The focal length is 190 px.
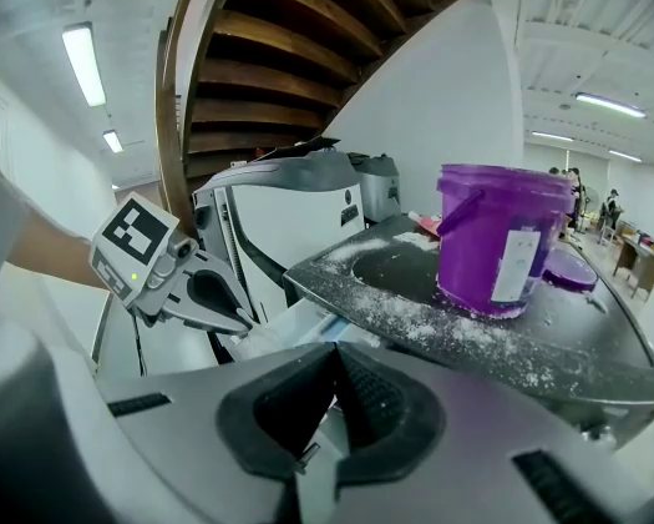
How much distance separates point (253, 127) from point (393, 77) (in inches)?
46.73

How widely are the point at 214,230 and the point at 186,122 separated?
84.8 cm

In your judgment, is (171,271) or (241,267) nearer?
(171,271)

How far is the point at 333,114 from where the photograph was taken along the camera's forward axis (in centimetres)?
145.3

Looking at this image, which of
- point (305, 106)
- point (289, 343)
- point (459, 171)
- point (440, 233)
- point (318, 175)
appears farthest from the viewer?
point (305, 106)

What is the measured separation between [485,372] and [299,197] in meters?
0.52

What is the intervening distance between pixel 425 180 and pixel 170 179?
6.299ft

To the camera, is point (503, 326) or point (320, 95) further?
point (320, 95)

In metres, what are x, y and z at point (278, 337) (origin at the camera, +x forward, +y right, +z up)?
(0.263, -0.071, -0.110)

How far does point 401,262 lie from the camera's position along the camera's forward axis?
0.33 metres

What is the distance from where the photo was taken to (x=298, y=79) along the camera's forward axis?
1.01 meters

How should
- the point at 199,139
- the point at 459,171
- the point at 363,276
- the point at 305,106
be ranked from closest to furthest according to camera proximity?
the point at 459,171
the point at 363,276
the point at 199,139
the point at 305,106

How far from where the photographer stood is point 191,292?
0.613ft

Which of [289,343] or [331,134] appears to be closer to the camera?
[289,343]

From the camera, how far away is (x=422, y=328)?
7.32 inches

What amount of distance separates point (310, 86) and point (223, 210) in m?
1.27

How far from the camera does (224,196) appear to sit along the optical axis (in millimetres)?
574

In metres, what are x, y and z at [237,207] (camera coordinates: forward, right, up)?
(0.566, -0.293, 0.173)

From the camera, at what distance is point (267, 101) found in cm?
111.8

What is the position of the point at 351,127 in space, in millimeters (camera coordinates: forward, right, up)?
(1420, 212, 1180)

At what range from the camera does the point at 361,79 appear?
1.14 metres

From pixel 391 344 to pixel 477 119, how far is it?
1551 millimetres

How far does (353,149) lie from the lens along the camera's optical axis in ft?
4.95
